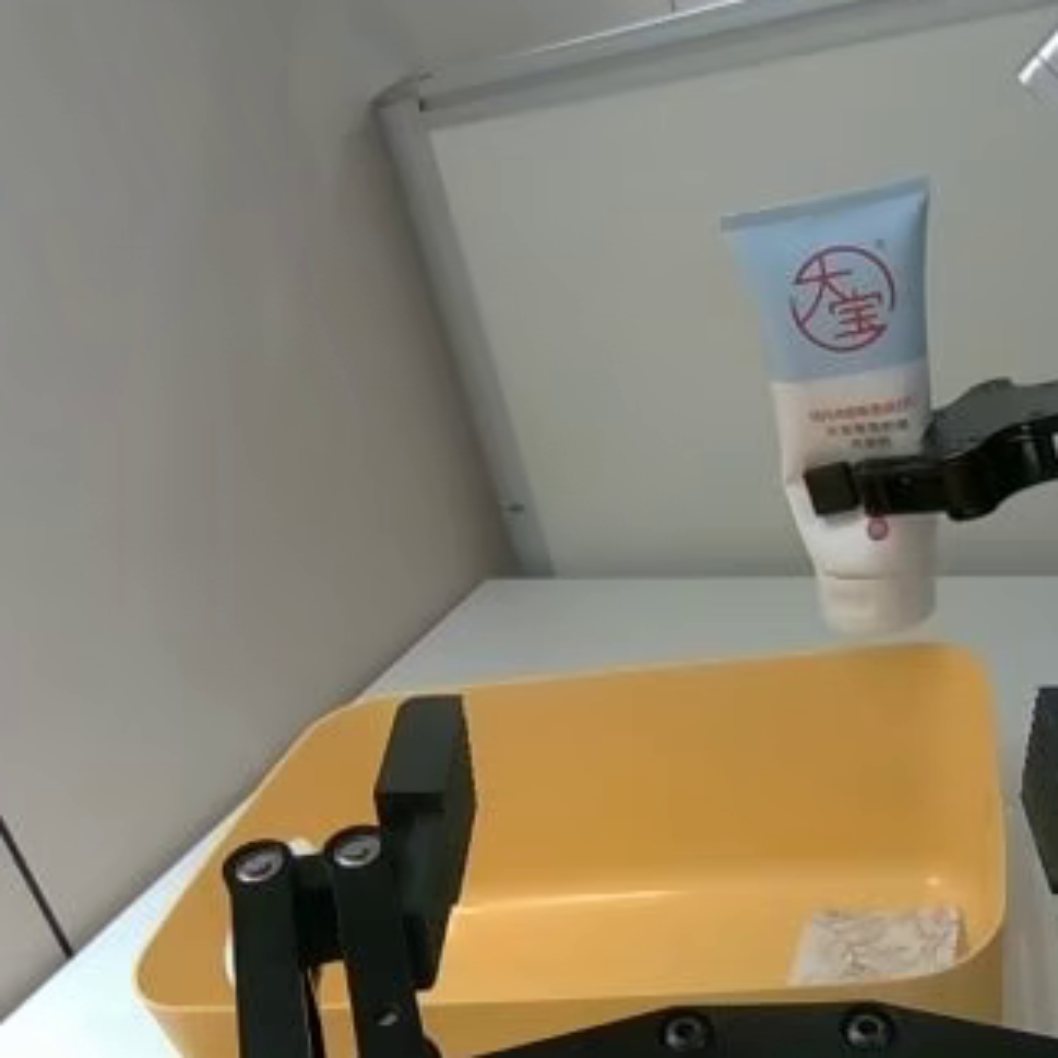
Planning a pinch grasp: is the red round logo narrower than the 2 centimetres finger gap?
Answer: no
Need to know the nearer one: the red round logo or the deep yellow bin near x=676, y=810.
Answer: The red round logo is in front.
